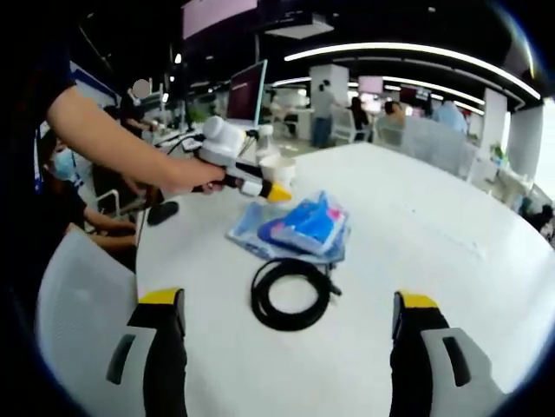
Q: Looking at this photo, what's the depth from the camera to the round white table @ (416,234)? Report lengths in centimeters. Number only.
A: 31.5
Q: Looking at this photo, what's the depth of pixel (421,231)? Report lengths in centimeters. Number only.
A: 32.2
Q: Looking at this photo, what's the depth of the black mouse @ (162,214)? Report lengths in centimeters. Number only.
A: 39.2
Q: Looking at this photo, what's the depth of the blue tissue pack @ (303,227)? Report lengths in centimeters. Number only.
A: 28.7
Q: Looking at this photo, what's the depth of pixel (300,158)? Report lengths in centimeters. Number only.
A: 71.7
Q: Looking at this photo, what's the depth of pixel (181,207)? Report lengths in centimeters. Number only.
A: 44.5
